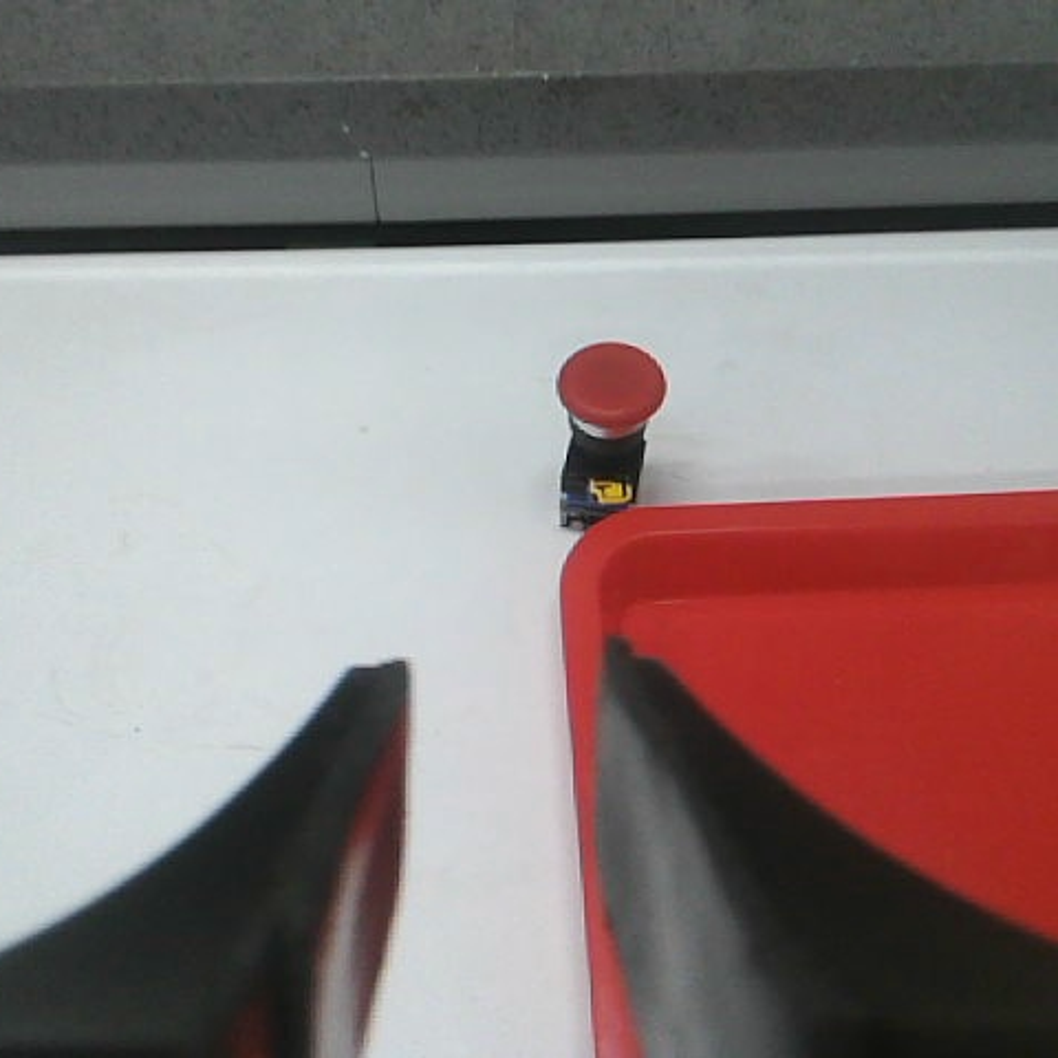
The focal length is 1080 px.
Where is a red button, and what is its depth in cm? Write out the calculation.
Position in the image: (611, 384)
Opposite edges: (565, 365), (658, 406)
Size in the image = √((658 − 565)² + (406 − 365)²) = 102 px
Physical size ≈ 3.7 cm
Distance from the camera = focal length × physical size ÷ size in the image = 1080 × 3.7 ÷ 102 = 39.2 cm
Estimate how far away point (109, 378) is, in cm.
48.6
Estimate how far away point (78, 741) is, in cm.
38.3
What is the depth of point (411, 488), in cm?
44.7
